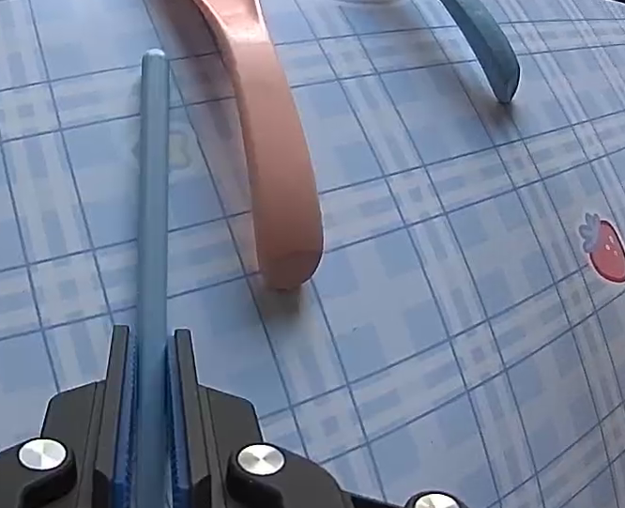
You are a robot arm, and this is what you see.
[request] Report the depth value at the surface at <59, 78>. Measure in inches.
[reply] 5.6 inches.
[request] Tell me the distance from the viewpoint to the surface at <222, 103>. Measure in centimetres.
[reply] Roughly 15.8 centimetres.
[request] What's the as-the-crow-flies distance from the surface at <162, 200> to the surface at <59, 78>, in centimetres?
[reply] Roughly 4.6 centimetres in a straight line.
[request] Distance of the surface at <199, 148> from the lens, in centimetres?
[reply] The surface at <199, 148> sits about 15.0 centimetres away.
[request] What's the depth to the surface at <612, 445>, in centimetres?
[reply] The surface at <612, 445> sits about 17.7 centimetres away.
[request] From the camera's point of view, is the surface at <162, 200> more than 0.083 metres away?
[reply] yes
